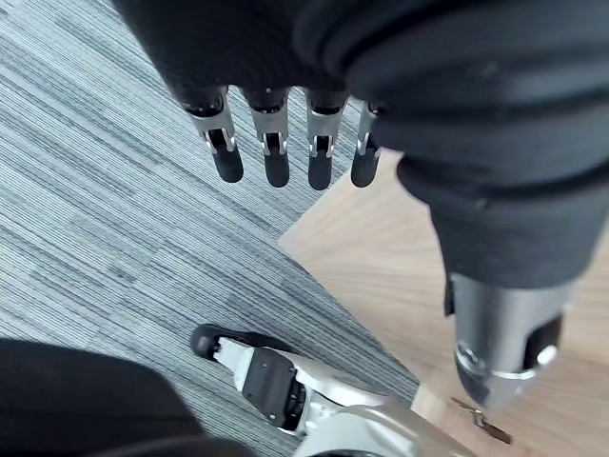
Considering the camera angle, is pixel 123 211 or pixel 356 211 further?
pixel 123 211

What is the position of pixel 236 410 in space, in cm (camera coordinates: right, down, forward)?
(-13.7, 31.4, 52.0)

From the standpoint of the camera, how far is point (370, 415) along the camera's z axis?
0.703 feet

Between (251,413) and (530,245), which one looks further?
(251,413)

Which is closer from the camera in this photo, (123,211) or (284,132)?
(284,132)

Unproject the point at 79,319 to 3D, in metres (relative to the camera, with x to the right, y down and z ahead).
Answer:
(-0.389, 0.139, 0.480)

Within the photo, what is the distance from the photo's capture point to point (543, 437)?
0.309m

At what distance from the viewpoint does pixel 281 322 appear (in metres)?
0.562

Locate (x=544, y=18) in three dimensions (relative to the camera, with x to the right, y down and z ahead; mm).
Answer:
(25, -24, 31)

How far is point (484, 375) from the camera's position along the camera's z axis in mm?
63

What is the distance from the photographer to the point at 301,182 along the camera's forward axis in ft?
2.024

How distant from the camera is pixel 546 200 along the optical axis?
0.121 ft

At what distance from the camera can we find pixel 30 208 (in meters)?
0.487

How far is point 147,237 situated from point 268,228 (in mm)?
221

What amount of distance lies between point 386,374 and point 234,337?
32.4 cm

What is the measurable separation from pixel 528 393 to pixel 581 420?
0.132ft

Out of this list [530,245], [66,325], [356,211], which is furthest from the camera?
[66,325]

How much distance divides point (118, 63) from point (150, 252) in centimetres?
37.5

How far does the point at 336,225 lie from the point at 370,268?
0.060 m

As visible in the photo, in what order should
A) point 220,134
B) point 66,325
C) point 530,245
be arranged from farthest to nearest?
point 66,325
point 220,134
point 530,245

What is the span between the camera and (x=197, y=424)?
0.080m

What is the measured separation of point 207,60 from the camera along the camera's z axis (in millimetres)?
61

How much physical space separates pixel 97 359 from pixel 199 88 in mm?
79
